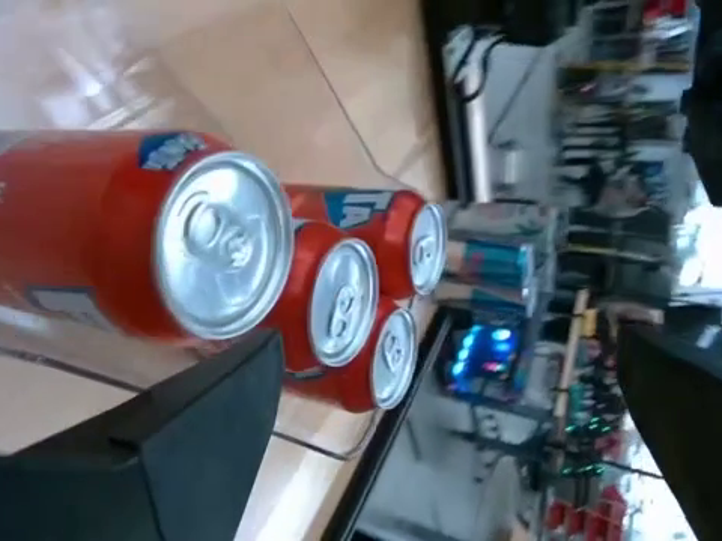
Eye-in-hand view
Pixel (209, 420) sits 7.8 centimeters from the camera.
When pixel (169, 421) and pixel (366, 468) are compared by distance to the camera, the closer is pixel (169, 421).
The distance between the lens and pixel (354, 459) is 56.3 centimeters.
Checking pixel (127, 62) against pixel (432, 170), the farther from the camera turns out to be pixel (432, 170).
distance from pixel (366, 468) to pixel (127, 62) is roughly 48.2 centimeters
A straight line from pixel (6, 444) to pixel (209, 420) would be 21.8 centimeters long.
